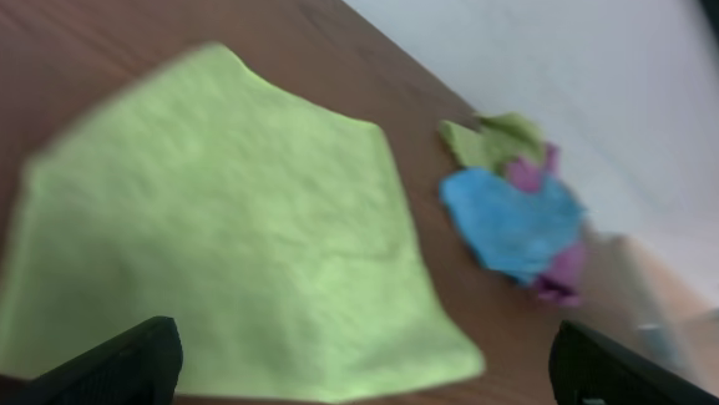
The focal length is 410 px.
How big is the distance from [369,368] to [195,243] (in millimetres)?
143

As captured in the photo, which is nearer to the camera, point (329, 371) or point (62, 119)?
point (62, 119)

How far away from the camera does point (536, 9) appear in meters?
0.645

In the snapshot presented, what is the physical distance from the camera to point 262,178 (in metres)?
0.300

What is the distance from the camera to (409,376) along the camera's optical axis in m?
0.290

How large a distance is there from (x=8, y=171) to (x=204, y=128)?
11.4 cm

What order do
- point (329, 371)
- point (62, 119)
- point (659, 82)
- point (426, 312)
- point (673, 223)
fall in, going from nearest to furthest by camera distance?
point (62, 119), point (329, 371), point (426, 312), point (659, 82), point (673, 223)

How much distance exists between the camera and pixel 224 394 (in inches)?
8.25

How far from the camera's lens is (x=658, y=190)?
44.77 inches

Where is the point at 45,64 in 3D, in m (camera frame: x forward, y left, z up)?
(0.224, 0.176, 0.078)

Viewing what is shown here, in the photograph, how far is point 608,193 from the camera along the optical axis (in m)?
1.123

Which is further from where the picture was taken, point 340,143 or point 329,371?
point 340,143

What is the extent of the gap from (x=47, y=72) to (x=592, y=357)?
282mm

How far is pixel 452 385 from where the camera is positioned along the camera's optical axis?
0.343 meters

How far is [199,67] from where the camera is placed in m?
0.289

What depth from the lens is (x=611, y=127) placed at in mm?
899

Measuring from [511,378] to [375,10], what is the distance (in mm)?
532

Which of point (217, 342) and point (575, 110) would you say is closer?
point (217, 342)

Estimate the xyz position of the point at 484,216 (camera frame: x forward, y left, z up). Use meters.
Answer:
(0.512, -0.158, -0.017)

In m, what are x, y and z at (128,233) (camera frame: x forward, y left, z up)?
(0.214, 0.122, -0.016)

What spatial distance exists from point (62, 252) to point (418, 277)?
0.905 feet

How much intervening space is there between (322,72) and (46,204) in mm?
303

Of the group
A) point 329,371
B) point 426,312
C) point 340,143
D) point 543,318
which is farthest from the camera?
point 543,318
